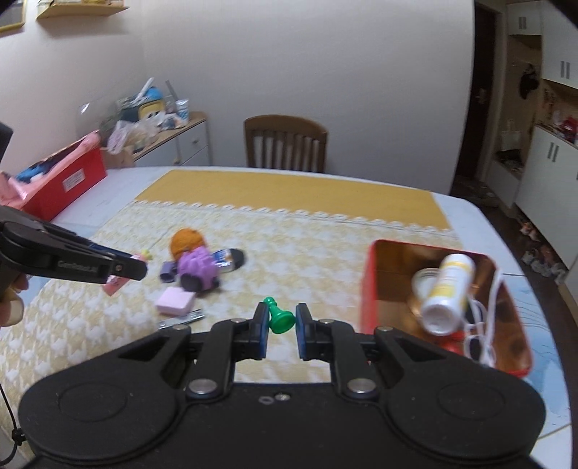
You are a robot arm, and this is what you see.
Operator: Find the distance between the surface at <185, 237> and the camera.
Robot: 34.9 cm or so.
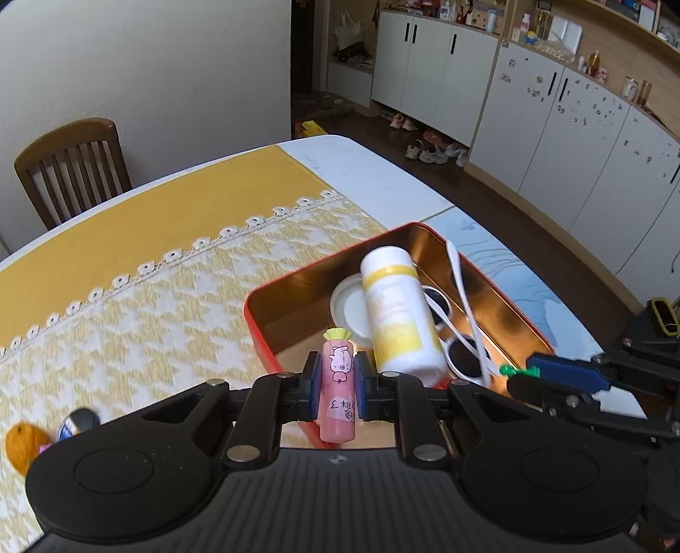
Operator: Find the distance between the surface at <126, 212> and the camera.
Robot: 37.0 cm or so.
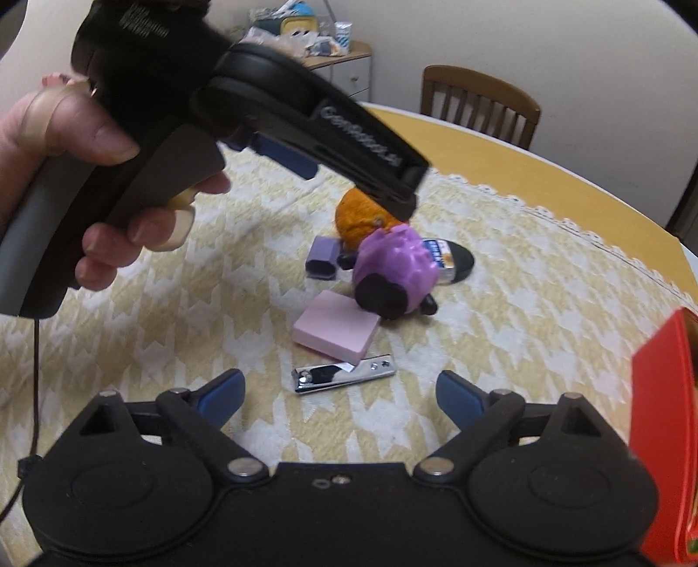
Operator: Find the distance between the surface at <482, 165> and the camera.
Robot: 35.9 cm or so.
